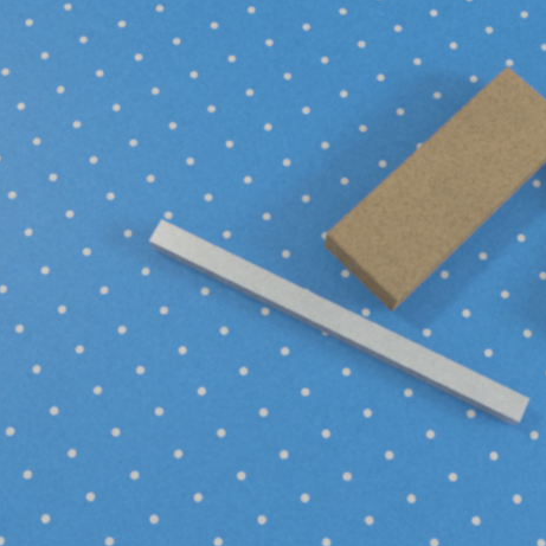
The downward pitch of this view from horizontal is 73 degrees.
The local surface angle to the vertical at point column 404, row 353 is 90 degrees.
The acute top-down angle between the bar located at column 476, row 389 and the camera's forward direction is 62 degrees.
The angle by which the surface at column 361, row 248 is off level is 0 degrees.
